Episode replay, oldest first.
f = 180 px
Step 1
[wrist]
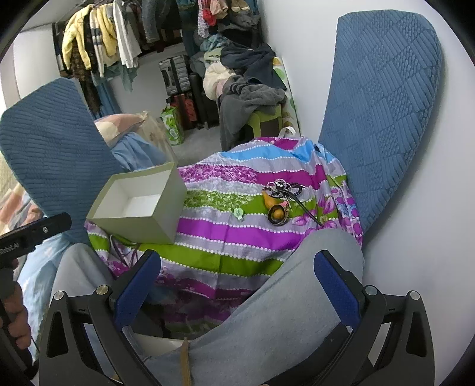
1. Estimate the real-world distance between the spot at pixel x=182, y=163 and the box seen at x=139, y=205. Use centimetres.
97 cm
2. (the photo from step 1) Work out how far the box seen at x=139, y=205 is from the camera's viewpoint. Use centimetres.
52 cm
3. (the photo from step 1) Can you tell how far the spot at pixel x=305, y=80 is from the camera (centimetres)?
69 cm
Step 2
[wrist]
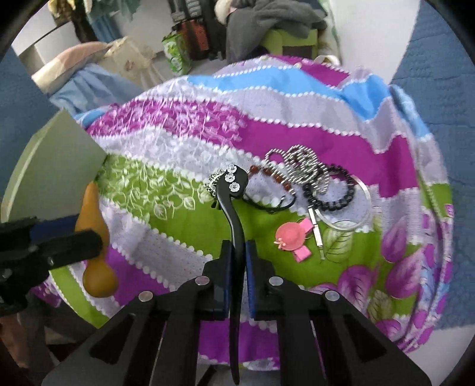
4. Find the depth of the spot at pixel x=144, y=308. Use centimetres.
6 cm
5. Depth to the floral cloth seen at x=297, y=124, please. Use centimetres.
20 cm
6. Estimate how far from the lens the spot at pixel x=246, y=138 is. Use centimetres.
20 cm
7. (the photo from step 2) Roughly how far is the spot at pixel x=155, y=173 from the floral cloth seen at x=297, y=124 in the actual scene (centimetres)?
17 cm
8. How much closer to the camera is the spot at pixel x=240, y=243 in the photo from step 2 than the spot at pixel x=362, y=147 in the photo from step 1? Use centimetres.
22 cm
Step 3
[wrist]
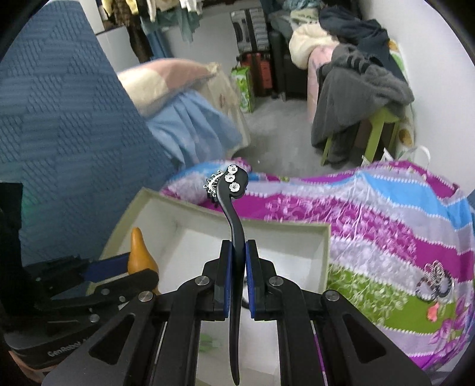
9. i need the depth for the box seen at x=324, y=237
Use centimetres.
15 cm
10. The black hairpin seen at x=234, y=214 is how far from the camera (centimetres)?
12 cm
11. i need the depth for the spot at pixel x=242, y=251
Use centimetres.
11 cm
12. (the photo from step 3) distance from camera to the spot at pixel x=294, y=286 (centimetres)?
7 cm
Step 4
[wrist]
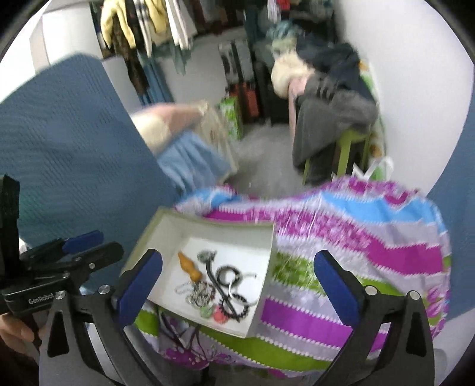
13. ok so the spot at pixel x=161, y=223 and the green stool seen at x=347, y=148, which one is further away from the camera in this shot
The green stool seen at x=347, y=148
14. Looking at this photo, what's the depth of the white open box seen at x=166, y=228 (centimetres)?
38 cm
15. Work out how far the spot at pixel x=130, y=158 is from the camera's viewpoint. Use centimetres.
35 cm
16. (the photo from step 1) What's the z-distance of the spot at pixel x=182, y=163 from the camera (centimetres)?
143 cm
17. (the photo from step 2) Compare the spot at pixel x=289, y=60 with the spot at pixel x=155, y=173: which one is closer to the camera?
The spot at pixel x=155, y=173
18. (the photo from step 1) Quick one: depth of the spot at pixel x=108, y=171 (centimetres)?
53 cm
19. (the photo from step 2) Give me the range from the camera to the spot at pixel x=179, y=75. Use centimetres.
114 cm
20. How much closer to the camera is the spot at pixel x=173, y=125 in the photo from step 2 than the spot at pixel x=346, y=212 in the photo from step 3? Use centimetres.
4 cm
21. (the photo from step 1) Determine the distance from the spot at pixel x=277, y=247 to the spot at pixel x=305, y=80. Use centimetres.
78 cm
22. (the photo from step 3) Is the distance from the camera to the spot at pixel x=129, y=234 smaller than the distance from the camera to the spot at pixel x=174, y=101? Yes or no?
Yes
